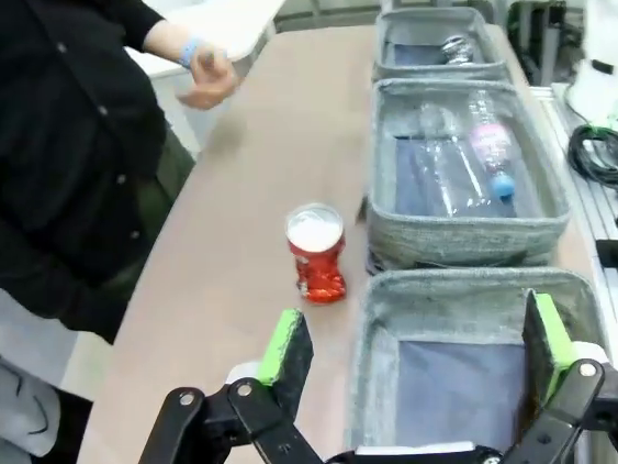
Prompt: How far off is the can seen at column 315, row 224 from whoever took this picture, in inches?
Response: 14.6in.

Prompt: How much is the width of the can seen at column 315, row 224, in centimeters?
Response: I'd say 4.4cm.

